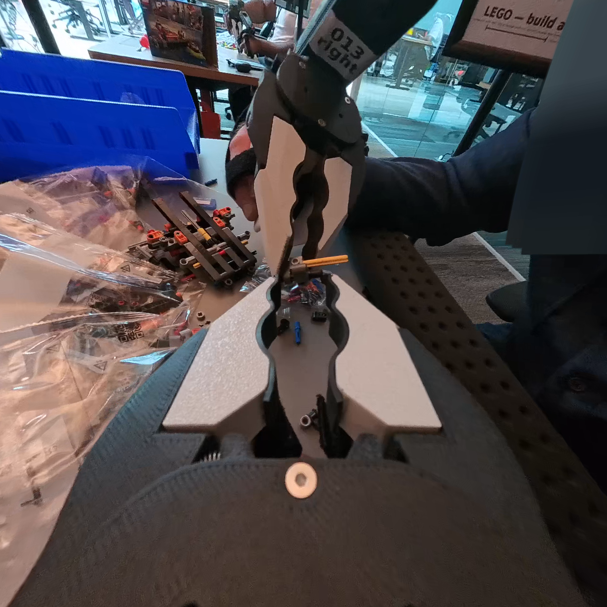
| the spot at pixel (64,35) vs the spot at pixel (226,56) depth delta | 1.67 m |
| the spot at pixel (371,96) depth from viewpoint | 3.73 m |
| distance camera to the spot at pixel (230,24) | 1.79 m |
| the spot at pixel (71,26)-the spot at pixel (445,248) closer to camera | the spot at pixel (445,248) |
| the spot at pixel (469,347) depth | 0.24 m |
| the spot at pixel (371,96) distance from the spot at pixel (71,26) | 4.04 m |
